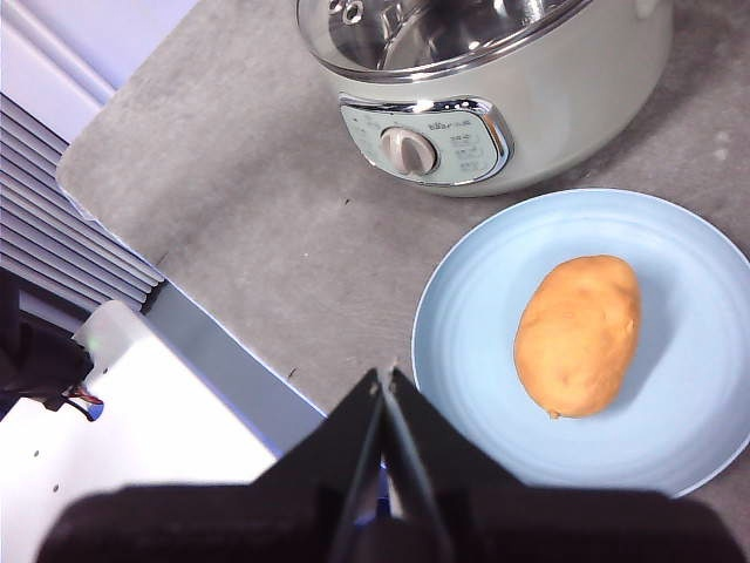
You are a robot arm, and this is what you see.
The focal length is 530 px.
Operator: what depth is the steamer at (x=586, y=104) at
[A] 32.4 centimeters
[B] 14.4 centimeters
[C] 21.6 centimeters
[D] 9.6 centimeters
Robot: A
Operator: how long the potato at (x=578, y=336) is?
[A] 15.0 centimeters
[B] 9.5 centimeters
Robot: B
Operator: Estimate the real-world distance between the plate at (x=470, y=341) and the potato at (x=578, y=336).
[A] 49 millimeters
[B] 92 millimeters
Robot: B
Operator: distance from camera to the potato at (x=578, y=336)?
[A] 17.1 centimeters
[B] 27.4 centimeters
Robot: B
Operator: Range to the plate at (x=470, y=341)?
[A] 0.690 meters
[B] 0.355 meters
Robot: B
